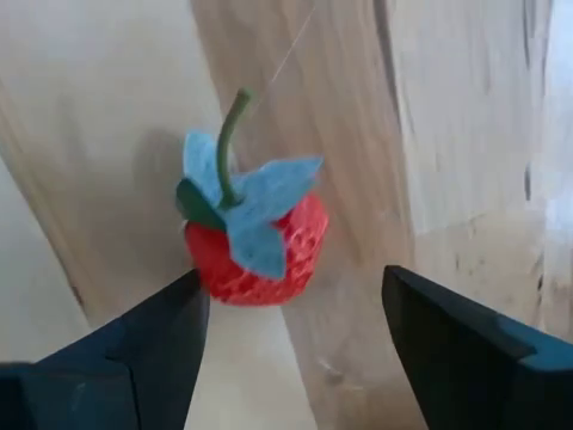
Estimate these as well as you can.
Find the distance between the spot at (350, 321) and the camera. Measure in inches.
Approximately 4.8 inches
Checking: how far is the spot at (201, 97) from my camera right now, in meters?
Approximately 0.088 meters
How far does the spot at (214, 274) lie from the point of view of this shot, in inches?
Approximately 3.3 inches
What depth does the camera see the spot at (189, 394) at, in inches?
Approximately 3.3 inches
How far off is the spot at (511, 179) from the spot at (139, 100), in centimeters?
Approximately 10.6 centimeters
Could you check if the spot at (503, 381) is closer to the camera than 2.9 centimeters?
No
